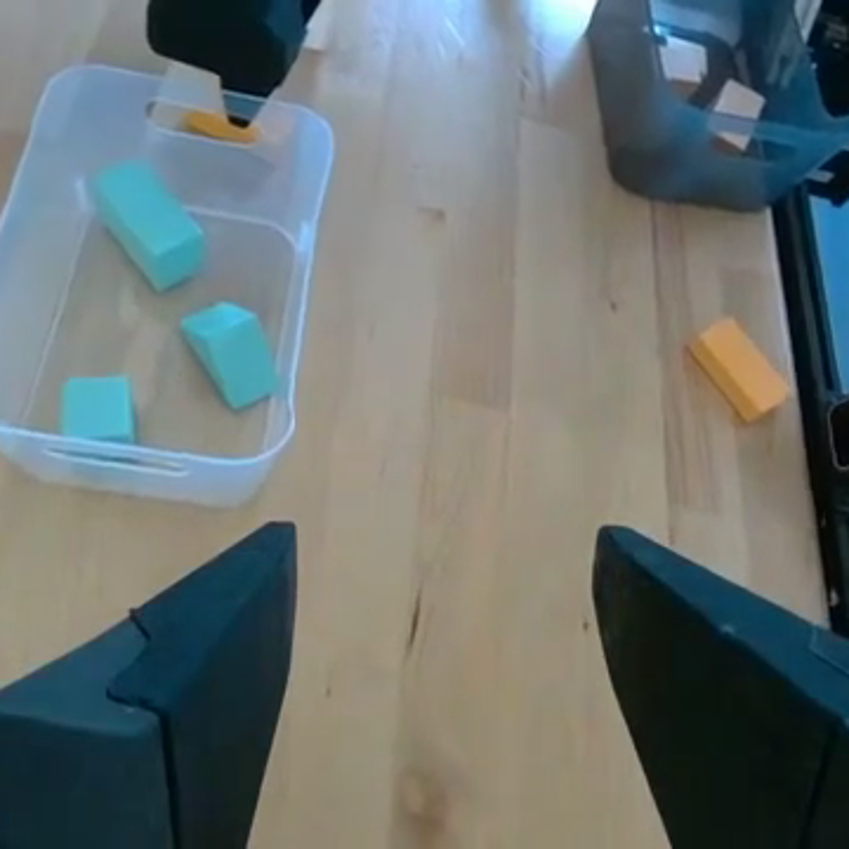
If someone said the camera shows the orange block at 734,364 on the gripper's left, would you disagree or agree? -> Disagree
Counting pixel columns from the left edge, does the orange block at 734,364 come before the middle column? -> No
